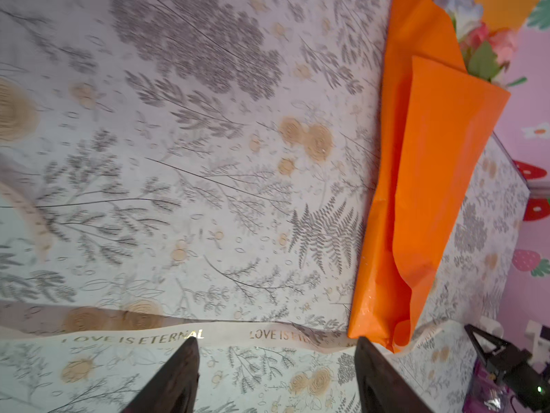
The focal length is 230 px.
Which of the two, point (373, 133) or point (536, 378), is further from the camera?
point (536, 378)

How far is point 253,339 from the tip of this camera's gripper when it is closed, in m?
0.203

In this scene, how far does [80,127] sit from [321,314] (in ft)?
1.064

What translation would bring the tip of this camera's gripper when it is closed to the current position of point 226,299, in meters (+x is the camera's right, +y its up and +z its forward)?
(-0.054, -0.041, 0.160)

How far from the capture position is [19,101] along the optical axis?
170 millimetres

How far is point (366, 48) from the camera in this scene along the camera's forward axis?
0.321 meters

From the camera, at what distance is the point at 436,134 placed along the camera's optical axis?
1.038 feet

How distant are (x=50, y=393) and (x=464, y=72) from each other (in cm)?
58.4

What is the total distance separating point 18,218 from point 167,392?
0.645 ft

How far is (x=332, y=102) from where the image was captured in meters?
0.300

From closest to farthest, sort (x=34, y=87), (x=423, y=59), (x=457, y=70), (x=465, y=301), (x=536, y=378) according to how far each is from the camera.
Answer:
(x=34, y=87) < (x=423, y=59) < (x=457, y=70) < (x=536, y=378) < (x=465, y=301)

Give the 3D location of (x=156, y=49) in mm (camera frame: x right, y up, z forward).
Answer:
(-103, 127, 207)

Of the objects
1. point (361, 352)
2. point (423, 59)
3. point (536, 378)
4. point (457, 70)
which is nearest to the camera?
point (361, 352)

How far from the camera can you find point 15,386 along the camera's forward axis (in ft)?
0.577

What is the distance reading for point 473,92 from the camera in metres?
0.336

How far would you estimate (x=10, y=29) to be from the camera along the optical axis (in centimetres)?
16.7

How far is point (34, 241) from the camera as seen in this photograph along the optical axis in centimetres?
17.7

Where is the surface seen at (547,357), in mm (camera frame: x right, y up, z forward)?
(533, -274, 429)

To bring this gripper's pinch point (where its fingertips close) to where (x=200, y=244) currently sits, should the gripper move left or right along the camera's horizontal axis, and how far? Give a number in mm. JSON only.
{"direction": "left", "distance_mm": 77}

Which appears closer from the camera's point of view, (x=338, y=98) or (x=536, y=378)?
(x=338, y=98)

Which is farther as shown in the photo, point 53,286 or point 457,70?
point 457,70

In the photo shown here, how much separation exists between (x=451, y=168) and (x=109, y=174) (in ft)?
1.420

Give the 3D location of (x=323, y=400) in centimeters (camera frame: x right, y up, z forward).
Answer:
(7.3, -27.1, 33.1)

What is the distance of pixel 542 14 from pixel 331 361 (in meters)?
0.556

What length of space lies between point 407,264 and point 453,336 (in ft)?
1.146

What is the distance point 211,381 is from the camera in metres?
0.250

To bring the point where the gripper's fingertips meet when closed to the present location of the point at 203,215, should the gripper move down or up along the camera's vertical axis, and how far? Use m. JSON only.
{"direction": "up", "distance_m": 0.045}
